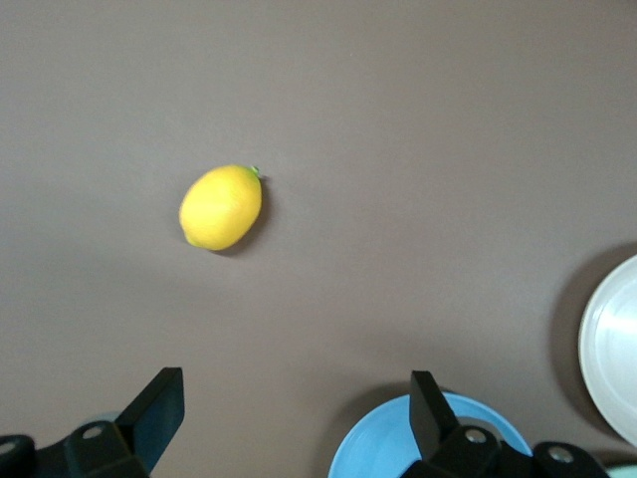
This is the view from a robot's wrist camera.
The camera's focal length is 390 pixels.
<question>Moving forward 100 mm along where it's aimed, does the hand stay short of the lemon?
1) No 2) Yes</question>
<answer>2</answer>
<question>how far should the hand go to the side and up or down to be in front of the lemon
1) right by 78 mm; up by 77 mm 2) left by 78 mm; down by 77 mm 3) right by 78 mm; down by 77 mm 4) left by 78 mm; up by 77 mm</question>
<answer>4</answer>
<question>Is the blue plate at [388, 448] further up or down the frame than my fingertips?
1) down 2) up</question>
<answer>1</answer>
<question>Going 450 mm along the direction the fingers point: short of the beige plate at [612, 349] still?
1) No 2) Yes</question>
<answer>1</answer>
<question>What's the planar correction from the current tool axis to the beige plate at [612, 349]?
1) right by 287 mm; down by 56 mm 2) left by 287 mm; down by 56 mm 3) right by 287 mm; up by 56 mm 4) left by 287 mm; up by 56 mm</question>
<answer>1</answer>
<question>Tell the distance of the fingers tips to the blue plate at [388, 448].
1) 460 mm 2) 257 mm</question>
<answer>2</answer>
